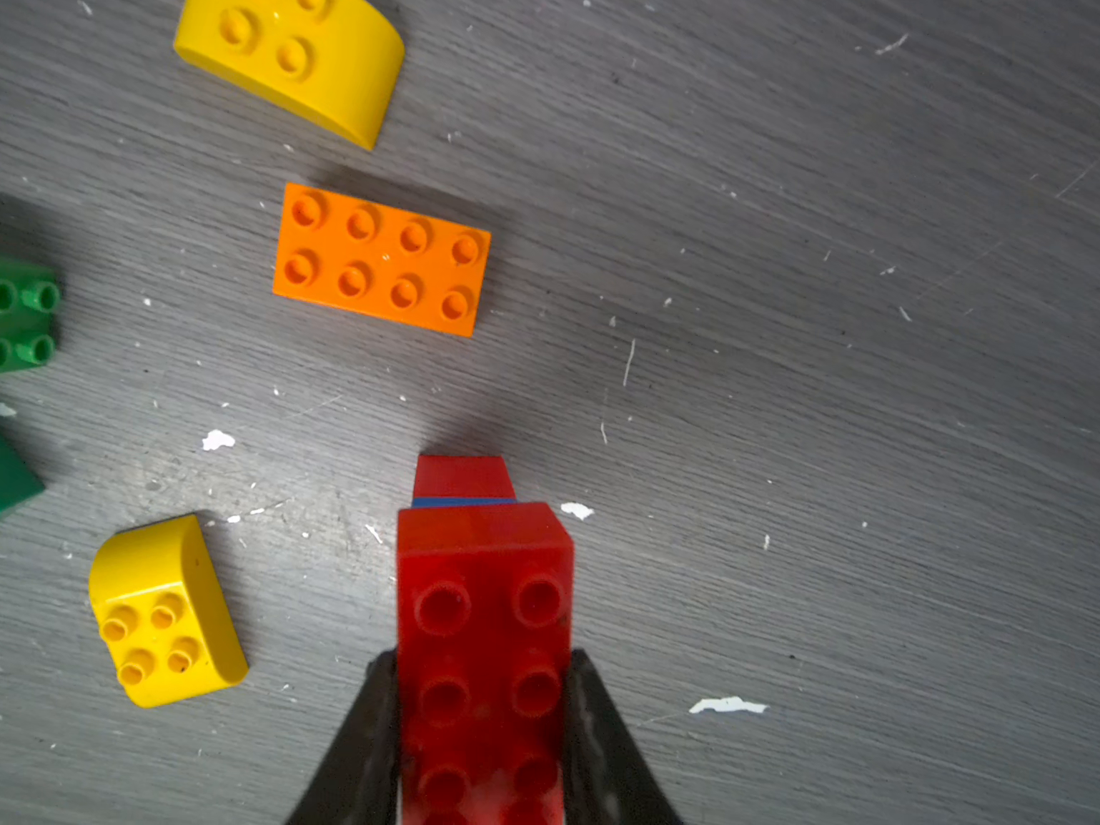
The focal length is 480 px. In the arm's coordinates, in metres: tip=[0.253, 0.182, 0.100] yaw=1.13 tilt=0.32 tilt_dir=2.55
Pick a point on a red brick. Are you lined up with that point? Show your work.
Red brick: at (482, 560)
Going straight down, the gripper lands at: (490, 674)
Error right in the picture: about -0.002 m
Error up in the picture: about 0.027 m
Picture right, in the arm's axes = (cos(yaw), sin(yaw)) = (cos(1.13), sin(1.13)) = (0.427, 0.904)
Picture up, in the arm's axes = (-sin(yaw), cos(yaw)) = (-0.904, 0.427)
Move = error right * picture right + error up * picture up = -0.002 * (0.427, 0.904) + 0.027 * (-0.904, 0.427) = (-0.025, 0.010) m
Goal = tip + move = (0.253, 0.182) + (-0.025, 0.010) = (0.228, 0.192) m
Distance to move = sqrt((-0.025)^2 + 0.010^2) = 0.027 m
Lined up (within 0.02 m)? 0.027 >= 0.02, so no
